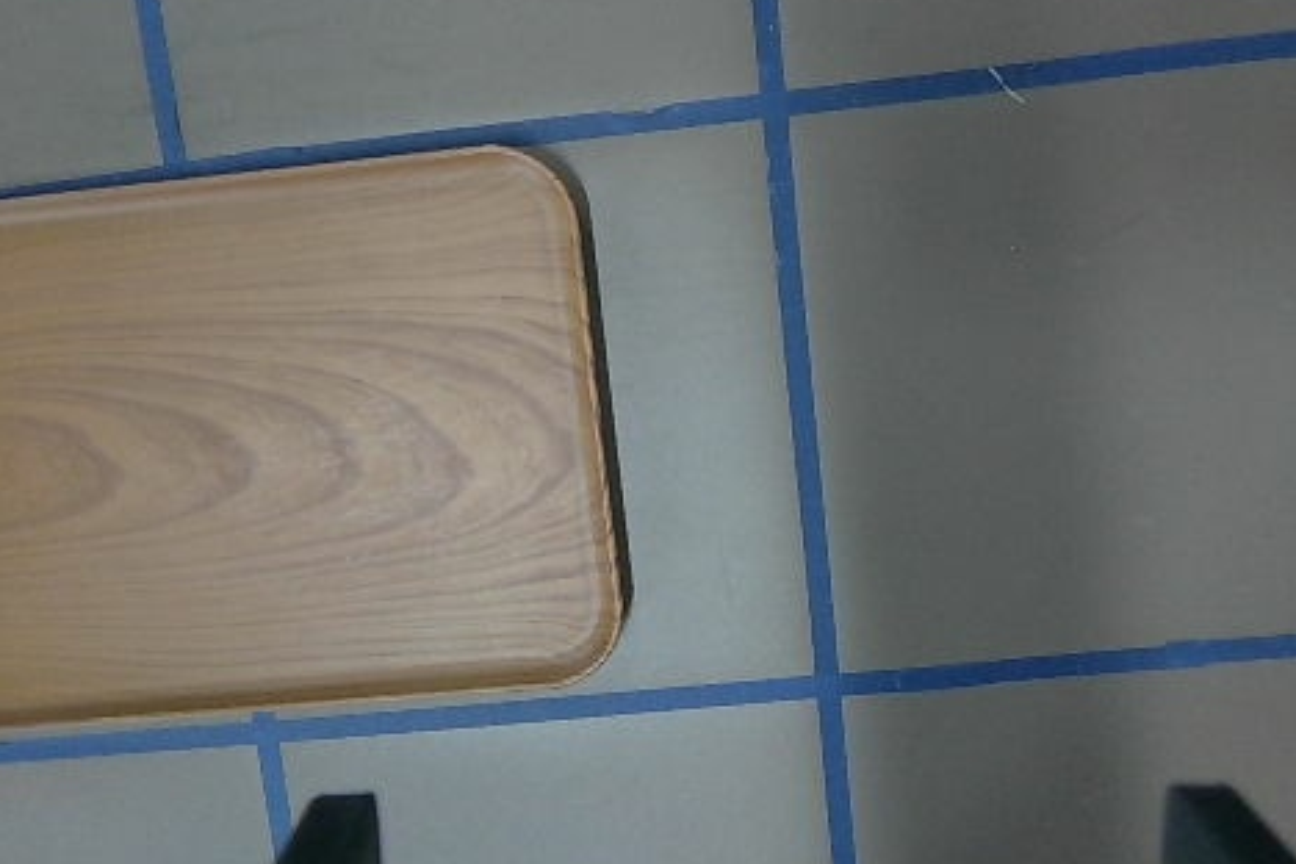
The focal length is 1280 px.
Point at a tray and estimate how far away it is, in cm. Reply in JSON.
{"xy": [222, 441], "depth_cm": 53.5}
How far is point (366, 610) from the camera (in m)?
0.542
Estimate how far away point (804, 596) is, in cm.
53.2
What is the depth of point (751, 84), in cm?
50.4
